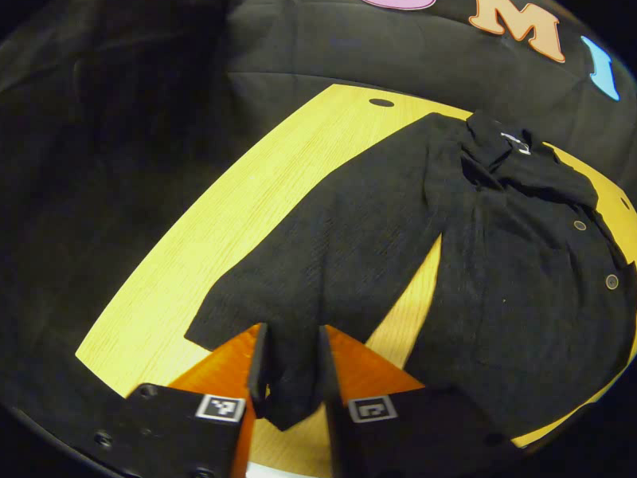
From the lens, the spot at (498, 197) is about 20 centimetres away.
Measured from the camera, the spot at (206, 268) is 16 centimetres away.
The camera is separated from the spot at (442, 82) by 54 centimetres.
The range from the camera to the spot at (136, 306) is 13 centimetres.
Of the spot at (368, 356) and the spot at (185, 310), the camera is closer to the spot at (368, 356).
